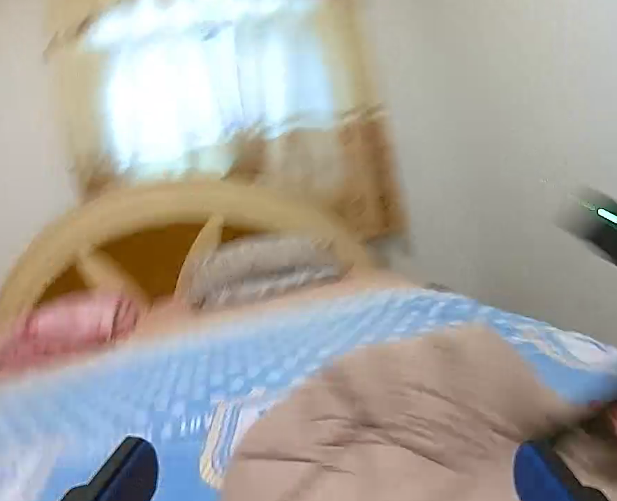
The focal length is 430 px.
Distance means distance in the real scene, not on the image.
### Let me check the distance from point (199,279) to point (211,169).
Approximately 51.2 centimetres

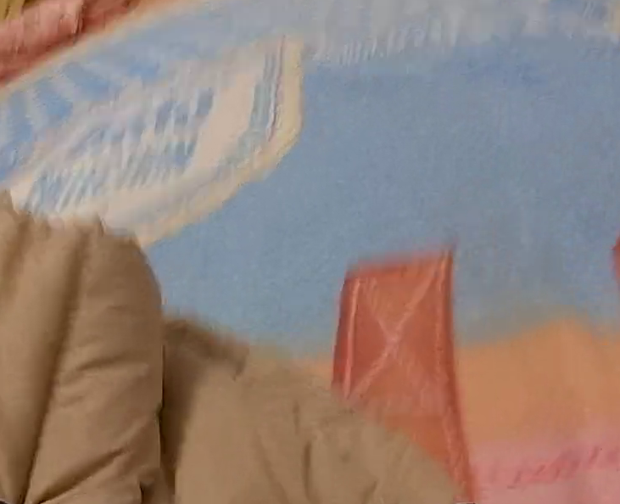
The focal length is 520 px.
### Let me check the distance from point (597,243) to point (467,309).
Approximately 6.4 centimetres

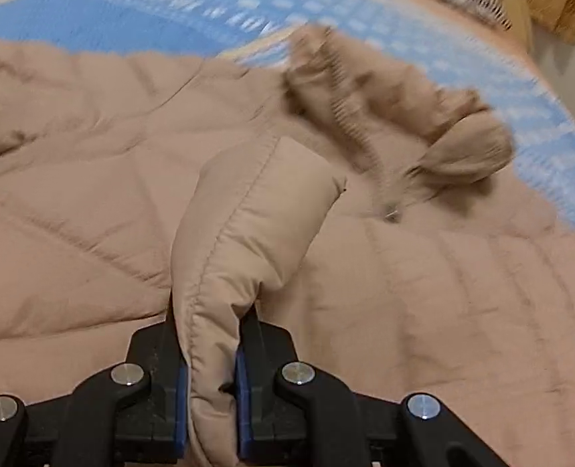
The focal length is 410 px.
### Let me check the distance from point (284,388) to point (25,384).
Approximately 9.5 centimetres

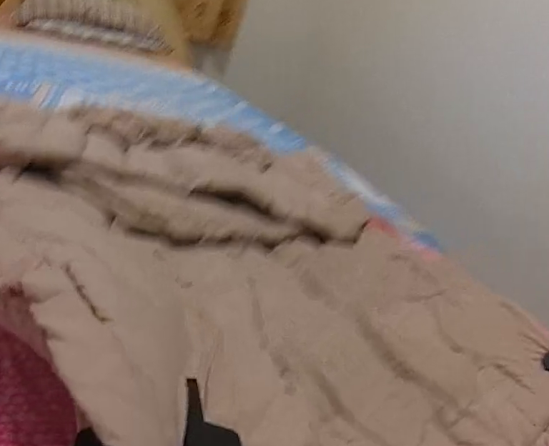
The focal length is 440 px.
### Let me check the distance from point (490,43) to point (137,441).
Approximately 167.1 centimetres

